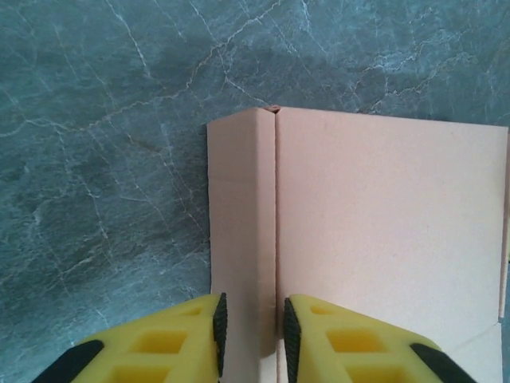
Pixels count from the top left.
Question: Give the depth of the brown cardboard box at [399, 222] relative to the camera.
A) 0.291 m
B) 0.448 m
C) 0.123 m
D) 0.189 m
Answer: C) 0.123 m

